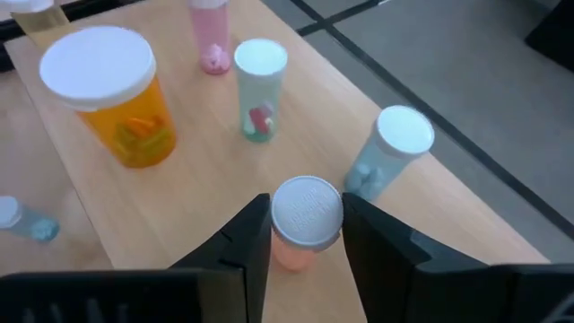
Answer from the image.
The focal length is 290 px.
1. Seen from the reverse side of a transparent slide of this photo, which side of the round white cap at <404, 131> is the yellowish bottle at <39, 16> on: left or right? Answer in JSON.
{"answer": "right"}
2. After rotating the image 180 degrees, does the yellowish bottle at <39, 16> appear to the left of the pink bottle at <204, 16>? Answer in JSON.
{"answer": "no"}
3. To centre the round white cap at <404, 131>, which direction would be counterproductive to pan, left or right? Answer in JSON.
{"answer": "left"}
